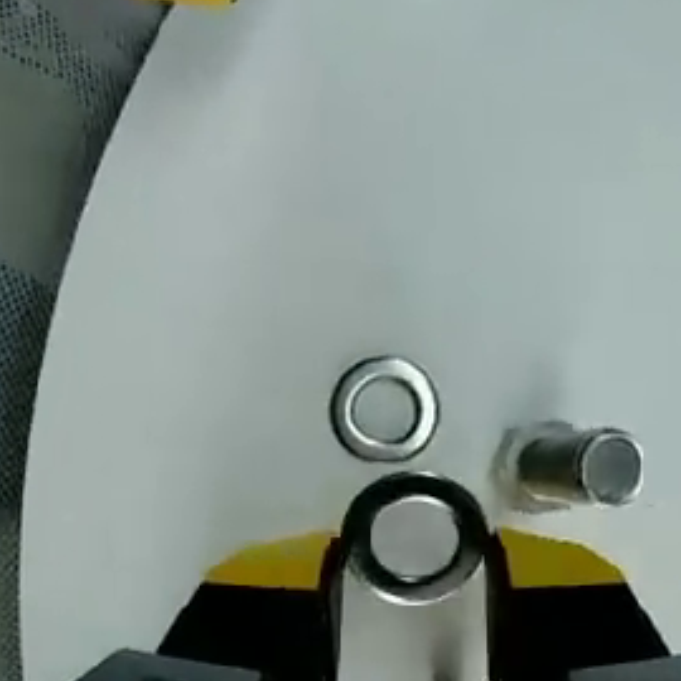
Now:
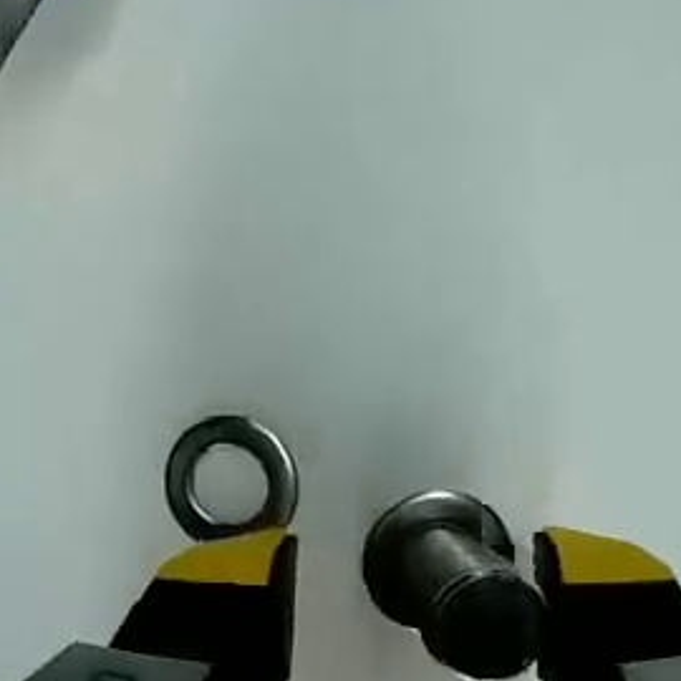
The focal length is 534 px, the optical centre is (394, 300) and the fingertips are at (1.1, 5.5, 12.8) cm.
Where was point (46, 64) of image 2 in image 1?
[185, 71]
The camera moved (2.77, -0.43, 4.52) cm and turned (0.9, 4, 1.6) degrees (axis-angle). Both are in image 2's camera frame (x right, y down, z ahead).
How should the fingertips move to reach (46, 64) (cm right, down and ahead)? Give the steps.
In image 1: (185, 71)
Lens distortion: too large to triangulate
Depth by eye ~ 17.1 cm
Right of the camera ~ -14.5 cm
Down from the camera ~ -9.8 cm
Offset = (right, down, depth) - fingertips = (-14.5, -9.8, 17.1) - (1.1, 5.5, 12.8) = (-15.6, -15.3, 4.3) cm
Between the fingers? no
